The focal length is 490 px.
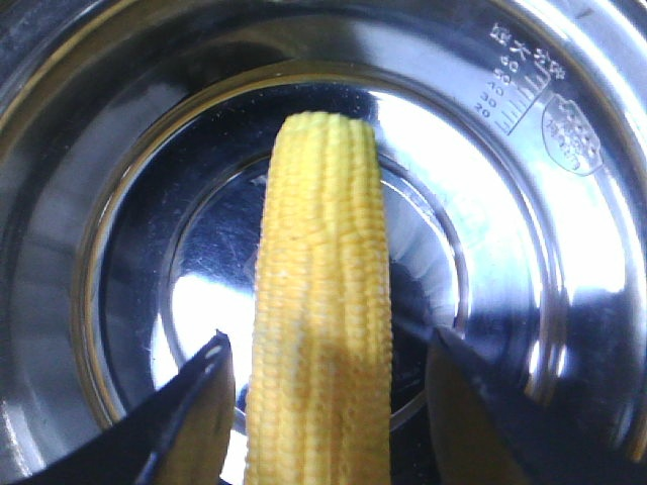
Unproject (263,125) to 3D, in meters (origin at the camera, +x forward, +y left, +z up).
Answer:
(0.205, 0.027, 0.044)

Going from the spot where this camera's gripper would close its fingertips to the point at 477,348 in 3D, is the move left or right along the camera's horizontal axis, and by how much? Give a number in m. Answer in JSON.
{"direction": "right", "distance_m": 0.055}

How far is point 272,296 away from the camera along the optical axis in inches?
5.52

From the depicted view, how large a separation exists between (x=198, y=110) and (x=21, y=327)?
0.103 metres

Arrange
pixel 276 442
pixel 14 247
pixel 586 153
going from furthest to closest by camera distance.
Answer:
pixel 14 247 > pixel 586 153 > pixel 276 442

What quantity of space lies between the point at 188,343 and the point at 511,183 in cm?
13.8

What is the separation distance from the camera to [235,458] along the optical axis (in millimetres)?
155

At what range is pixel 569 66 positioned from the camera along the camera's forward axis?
0.142 meters

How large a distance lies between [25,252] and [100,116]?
0.182ft

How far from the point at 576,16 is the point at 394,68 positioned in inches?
2.57

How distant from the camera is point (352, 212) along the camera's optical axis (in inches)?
5.78

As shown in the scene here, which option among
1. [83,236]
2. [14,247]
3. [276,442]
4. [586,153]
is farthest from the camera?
[83,236]

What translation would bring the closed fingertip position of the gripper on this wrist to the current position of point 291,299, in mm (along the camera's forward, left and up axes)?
(18, 10, 13)

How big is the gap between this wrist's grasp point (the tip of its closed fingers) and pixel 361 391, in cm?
1.9

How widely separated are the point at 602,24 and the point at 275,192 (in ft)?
0.328

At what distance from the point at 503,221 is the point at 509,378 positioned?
55mm

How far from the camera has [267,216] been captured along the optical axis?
15.5 centimetres

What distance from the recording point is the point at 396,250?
0.197 m

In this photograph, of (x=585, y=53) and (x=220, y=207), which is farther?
(x=220, y=207)

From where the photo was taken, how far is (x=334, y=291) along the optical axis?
0.443ft

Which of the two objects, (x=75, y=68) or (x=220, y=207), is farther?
(x=220, y=207)

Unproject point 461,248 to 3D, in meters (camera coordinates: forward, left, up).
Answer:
(0.192, -0.052, -0.006)

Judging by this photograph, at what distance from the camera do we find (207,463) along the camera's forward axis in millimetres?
94

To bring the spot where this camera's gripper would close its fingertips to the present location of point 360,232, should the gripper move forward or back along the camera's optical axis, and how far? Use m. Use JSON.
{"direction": "forward", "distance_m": 0.028}

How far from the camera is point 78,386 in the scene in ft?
0.609

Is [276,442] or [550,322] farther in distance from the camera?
[550,322]

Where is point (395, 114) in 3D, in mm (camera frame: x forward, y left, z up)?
(193, -27, 46)
